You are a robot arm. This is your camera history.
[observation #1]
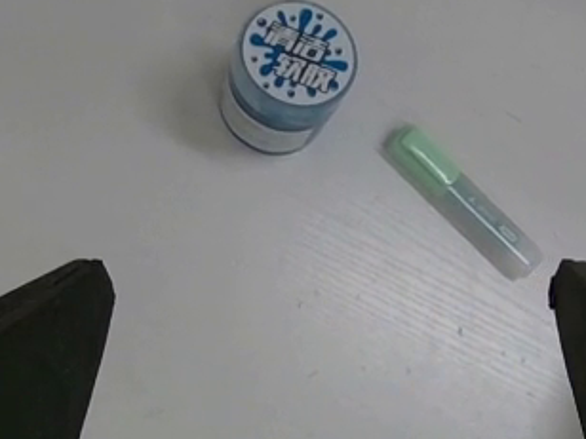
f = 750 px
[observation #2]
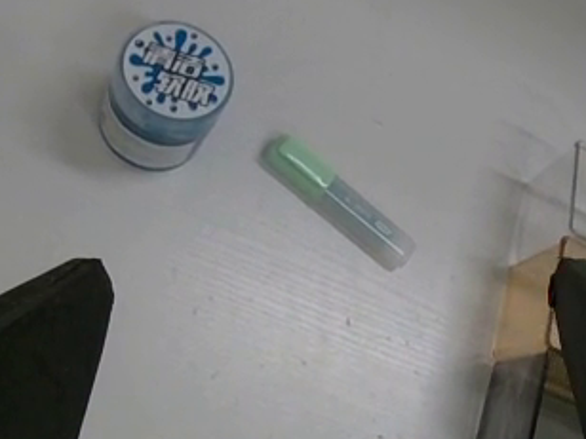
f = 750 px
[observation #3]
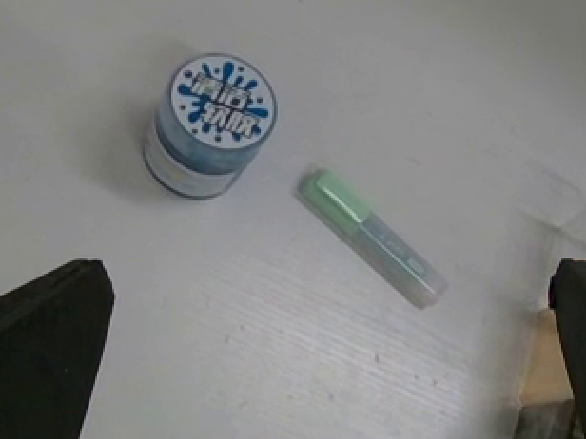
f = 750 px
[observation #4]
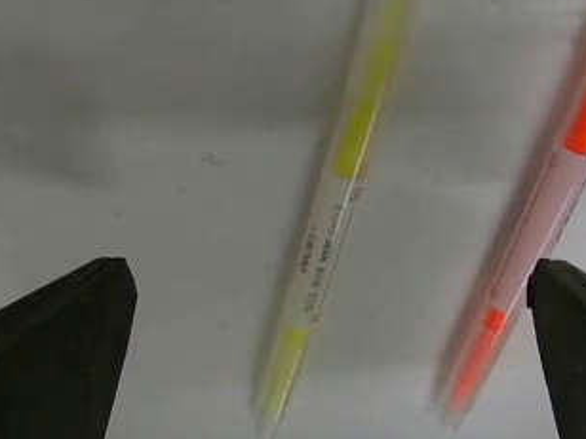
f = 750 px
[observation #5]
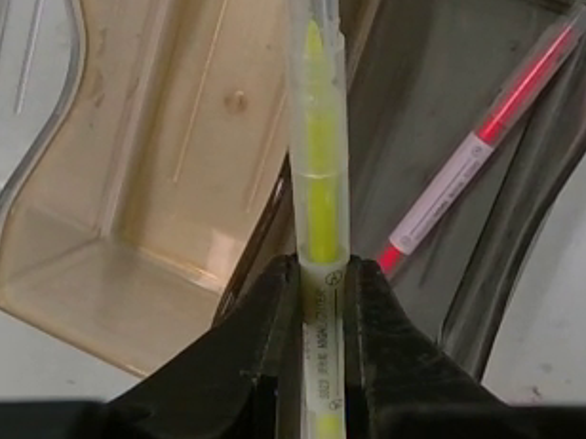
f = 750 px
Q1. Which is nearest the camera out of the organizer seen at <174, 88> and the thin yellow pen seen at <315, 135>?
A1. The thin yellow pen

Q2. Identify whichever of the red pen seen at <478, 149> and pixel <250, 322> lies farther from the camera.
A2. The red pen seen at <478, 149>

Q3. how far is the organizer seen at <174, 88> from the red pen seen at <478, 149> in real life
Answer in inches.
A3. ~4.6 inches

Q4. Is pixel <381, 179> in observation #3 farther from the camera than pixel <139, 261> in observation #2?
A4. Yes

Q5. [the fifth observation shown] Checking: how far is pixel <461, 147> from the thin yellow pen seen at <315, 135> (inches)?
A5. ~5.2 inches

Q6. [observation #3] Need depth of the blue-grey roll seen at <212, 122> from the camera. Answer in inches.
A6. ~16.2 inches

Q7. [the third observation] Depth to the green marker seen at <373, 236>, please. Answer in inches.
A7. ~19.3 inches

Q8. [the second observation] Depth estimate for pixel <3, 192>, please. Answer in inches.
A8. ~16.8 inches

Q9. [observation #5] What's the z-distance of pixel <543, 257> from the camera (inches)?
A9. ~10.1 inches

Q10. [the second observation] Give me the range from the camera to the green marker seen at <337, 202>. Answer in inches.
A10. ~19.2 inches

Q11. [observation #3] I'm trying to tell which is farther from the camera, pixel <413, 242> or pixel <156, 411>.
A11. Pixel <413, 242>

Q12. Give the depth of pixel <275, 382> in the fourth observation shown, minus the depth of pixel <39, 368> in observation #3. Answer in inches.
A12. 3.6 inches

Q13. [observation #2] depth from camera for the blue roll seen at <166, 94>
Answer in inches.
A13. ~15.8 inches

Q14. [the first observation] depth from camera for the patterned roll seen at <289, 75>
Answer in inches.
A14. ~14.8 inches

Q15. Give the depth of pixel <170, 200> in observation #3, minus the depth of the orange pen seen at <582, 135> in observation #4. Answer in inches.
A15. 12.4 inches

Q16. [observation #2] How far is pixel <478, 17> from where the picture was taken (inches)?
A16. ~23.6 inches

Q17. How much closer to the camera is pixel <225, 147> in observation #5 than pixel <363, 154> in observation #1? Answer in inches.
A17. 6.5 inches

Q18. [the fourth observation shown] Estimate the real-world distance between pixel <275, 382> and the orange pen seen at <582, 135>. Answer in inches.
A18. ~4.4 inches

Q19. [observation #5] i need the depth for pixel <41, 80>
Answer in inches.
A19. ~12.0 inches

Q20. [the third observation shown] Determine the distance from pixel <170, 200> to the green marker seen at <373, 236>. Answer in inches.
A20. ~5.2 inches

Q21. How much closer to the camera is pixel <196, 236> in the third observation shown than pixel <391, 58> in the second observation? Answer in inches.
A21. 3.6 inches

